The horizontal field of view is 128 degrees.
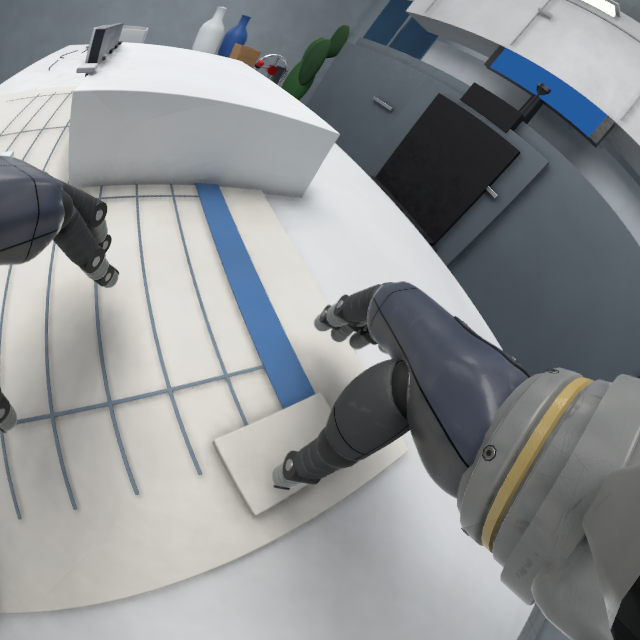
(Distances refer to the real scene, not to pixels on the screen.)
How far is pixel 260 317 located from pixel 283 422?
0.101 m

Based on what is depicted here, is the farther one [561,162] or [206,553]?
[561,162]

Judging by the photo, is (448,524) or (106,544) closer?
(106,544)

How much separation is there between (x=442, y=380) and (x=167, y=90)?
36.0cm

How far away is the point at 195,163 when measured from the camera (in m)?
0.303

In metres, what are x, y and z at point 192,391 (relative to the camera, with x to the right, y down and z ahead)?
(-0.095, 0.053, 0.194)

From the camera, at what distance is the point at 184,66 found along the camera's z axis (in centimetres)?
30.7

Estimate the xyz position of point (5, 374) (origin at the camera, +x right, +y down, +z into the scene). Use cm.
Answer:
(-23.0, 4.0, 11.4)

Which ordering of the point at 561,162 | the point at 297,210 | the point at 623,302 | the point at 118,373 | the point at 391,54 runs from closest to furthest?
the point at 118,373 < the point at 297,210 < the point at 623,302 < the point at 561,162 < the point at 391,54

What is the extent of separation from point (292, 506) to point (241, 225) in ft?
0.996

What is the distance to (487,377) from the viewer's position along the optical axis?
69mm

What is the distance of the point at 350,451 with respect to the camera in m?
0.107

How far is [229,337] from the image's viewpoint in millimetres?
237

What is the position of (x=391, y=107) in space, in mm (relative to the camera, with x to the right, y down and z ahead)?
(393, -1169, 1235)

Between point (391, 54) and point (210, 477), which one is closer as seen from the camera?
point (210, 477)

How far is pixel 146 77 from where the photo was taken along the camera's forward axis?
0.215 m

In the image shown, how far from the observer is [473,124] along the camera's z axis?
93.9cm

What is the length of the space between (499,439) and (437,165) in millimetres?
1414

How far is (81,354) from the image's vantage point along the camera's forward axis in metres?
0.160

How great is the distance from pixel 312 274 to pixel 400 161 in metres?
1.276

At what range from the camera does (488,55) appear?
1178 millimetres

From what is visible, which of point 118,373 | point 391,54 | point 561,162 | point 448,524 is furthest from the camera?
point 391,54

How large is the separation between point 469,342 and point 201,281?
238 millimetres
